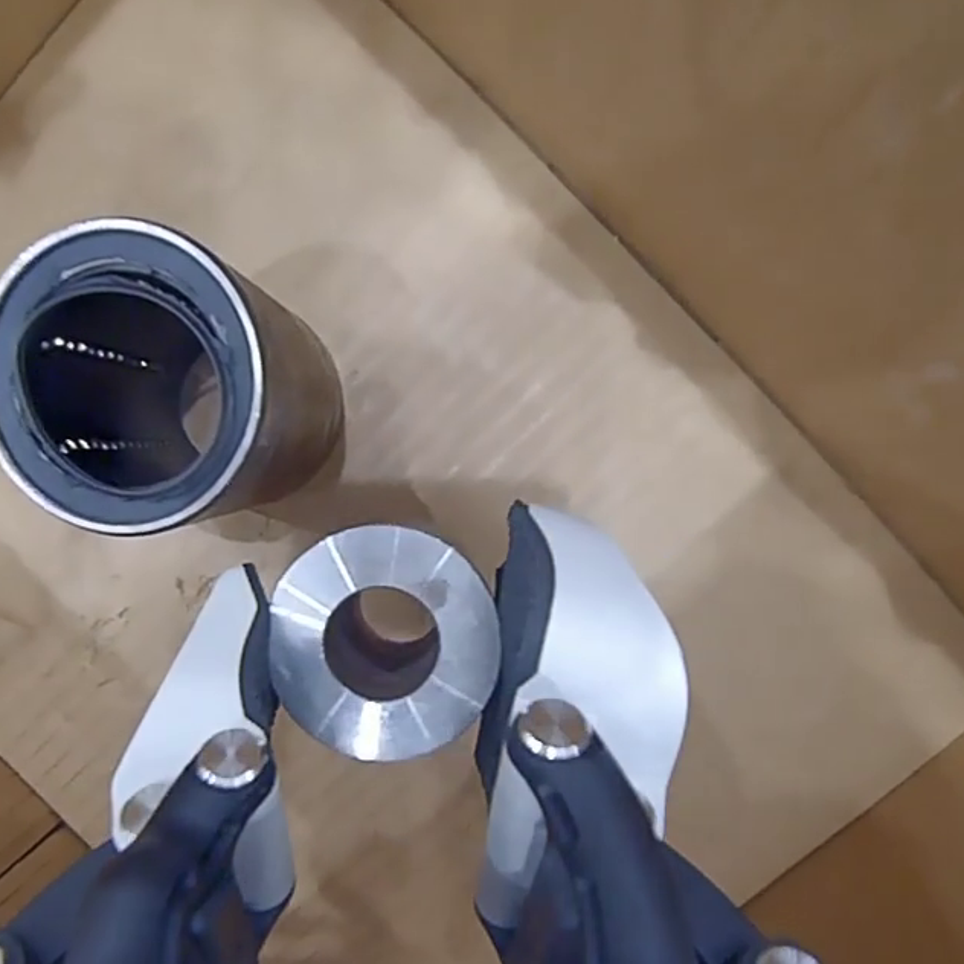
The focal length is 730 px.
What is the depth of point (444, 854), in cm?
19.5
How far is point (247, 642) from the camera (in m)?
0.107
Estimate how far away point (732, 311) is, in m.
0.152
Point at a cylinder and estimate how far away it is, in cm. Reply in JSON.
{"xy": [147, 391], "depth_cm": 16.2}
